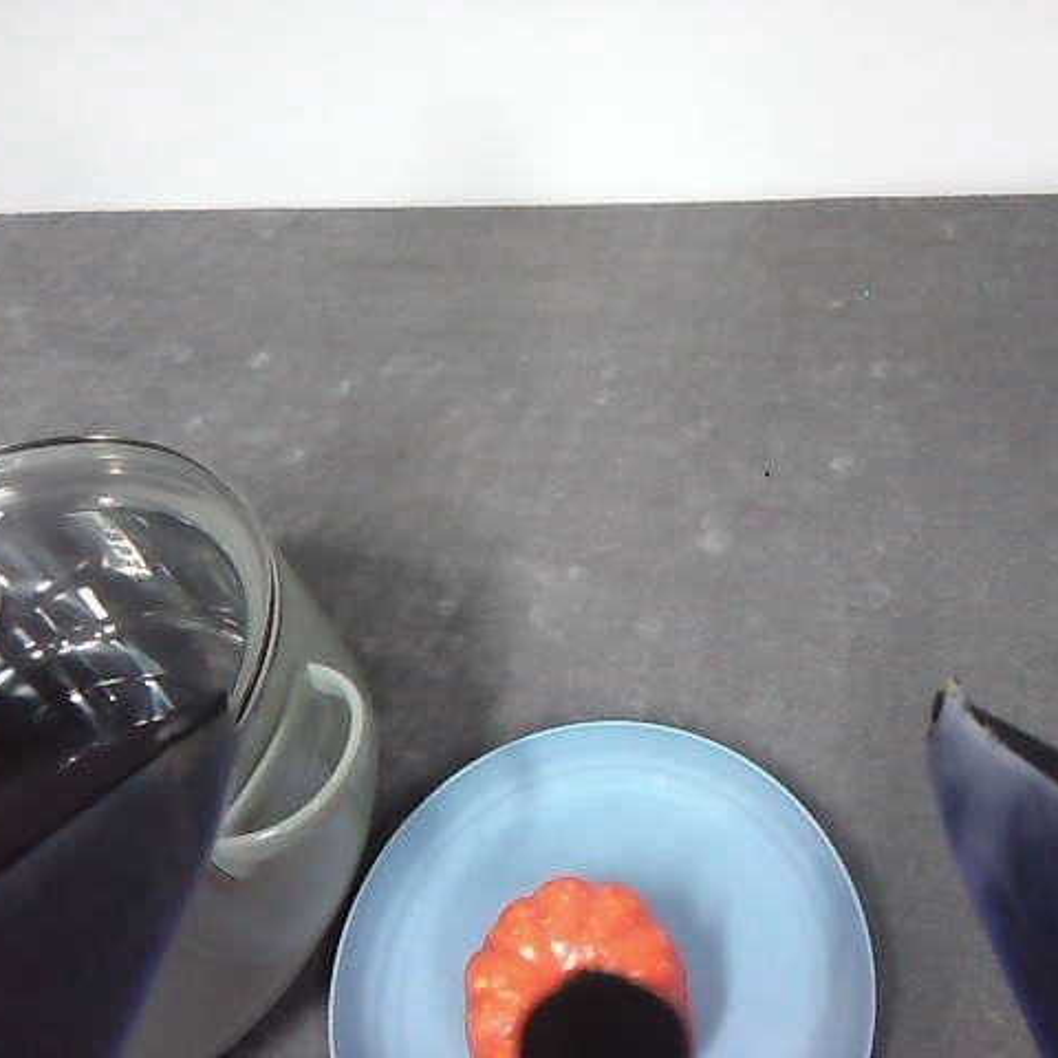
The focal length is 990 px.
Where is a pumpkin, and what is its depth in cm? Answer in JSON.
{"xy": [576, 926], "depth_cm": 34.5}
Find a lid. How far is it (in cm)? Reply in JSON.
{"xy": [71, 596], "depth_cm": 44.9}
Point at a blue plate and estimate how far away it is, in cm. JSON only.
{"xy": [649, 805], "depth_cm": 42.6}
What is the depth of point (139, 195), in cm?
89.7
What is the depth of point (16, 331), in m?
0.79
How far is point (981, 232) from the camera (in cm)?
67.6
